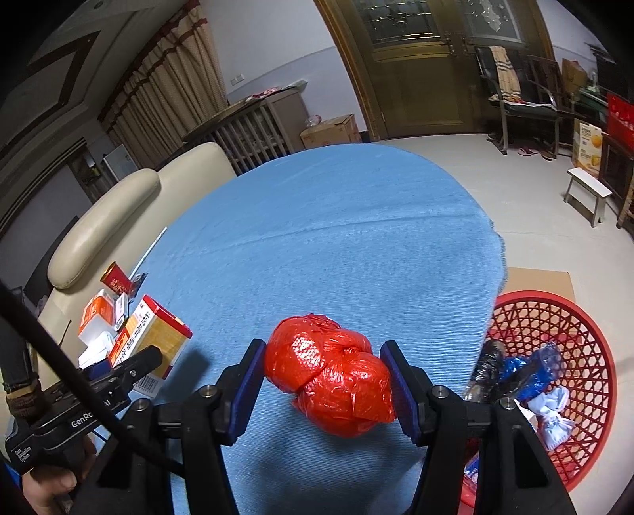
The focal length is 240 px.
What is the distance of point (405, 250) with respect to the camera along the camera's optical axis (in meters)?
0.250

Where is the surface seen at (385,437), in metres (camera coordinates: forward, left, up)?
(0.139, -0.045, -0.109)

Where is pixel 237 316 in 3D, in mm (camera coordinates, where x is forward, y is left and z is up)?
(276, 99, -44)

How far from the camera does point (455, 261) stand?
21.3 cm

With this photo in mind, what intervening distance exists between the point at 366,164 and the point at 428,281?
1.049 ft

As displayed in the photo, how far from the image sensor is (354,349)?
0.104 metres

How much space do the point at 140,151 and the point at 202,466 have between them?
4.729m

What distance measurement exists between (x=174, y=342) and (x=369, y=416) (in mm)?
177

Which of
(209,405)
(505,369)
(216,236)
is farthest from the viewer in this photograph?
(216,236)

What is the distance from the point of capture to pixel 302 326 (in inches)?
4.31

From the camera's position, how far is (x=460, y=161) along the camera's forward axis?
1.480 metres

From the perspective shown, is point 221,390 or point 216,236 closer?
point 221,390

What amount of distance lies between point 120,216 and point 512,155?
8.025 ft

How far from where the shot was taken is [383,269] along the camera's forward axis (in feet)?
0.800

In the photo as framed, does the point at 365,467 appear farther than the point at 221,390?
Yes

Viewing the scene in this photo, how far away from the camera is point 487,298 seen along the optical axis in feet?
0.586

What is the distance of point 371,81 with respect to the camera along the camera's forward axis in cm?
174.7

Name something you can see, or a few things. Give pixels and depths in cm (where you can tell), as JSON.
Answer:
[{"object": "red bag", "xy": [333, 376], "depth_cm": 9.2}, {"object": "red lattice basket", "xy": [575, 345]}]
